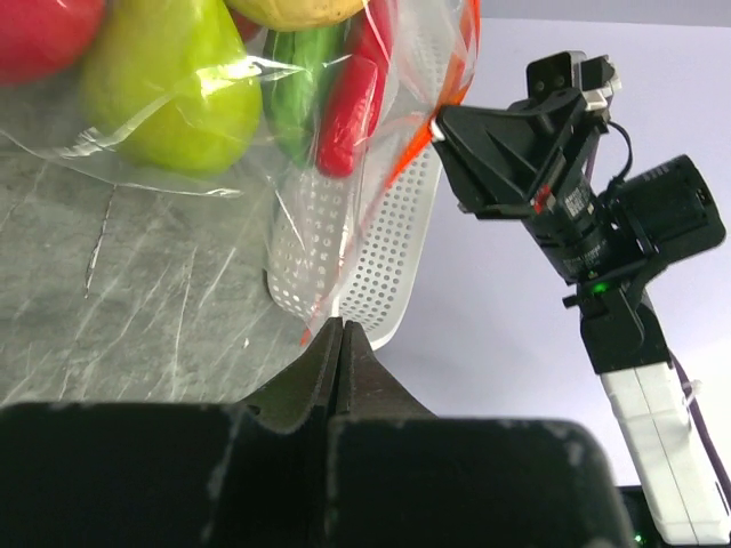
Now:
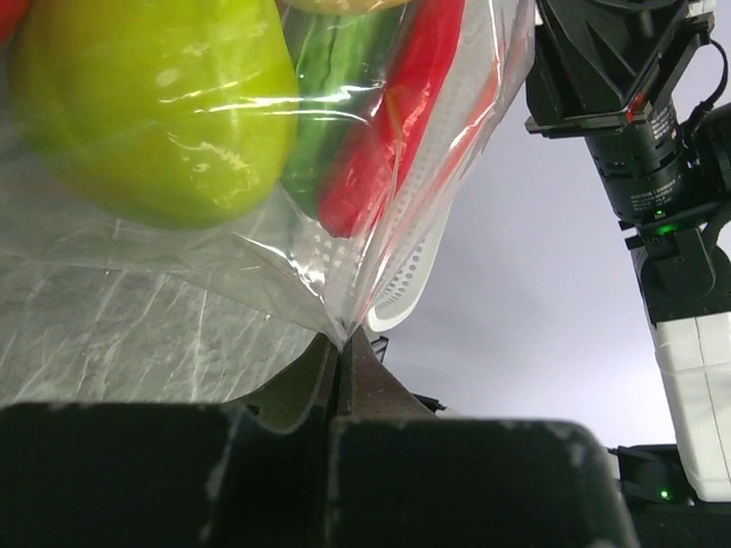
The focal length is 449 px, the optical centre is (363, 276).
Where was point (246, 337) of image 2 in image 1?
[224, 362]
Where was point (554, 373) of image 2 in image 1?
[546, 401]
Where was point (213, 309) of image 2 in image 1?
[188, 335]
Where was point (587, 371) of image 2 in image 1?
[578, 397]
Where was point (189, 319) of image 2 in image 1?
[165, 342]
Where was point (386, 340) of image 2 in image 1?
hidden
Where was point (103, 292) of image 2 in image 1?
[82, 314]
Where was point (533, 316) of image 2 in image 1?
[522, 345]
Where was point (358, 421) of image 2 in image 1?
on the gripper
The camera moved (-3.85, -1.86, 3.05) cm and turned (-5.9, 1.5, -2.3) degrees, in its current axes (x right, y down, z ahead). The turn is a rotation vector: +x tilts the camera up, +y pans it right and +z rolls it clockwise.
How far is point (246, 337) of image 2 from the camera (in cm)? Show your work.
Match in image 1: (224, 362)
Lens distortion: small
With the camera's turn undone = (224, 362) rotated by (5.9, -1.5, 2.3) degrees = (211, 310)
Shift in x = 211 − 246 = -35 px
Pixels from centre = 211 − 363 = -152 px
Depth = (focal length × move right − pixels from centre × move ahead) / shift = (449 × (-3.85) − (-152) × 3.05) / (-35) = (-1728.65 − (-463.6)) / (-35) = -1265.05 / (-35) = 36.1 cm
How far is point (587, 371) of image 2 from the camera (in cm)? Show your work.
Match in image 1: (578, 397)
Lens distortion: small
With the camera's turn undone = (578, 397) rotated by (5.9, -1.5, 2.3) degrees = (555, 355)
Shift in x = 555 − 587 = -32 px
Pixels from centre = 555 − 363 = 192 px
Depth = (focal length × move right − pixels from centre × move ahead) / shift = (449 × (-3.85) − 192 × 3.05) / (-32) = (-1728.65 − 585.6) / (-32) = -2314.25 / (-32) = 72.3 cm
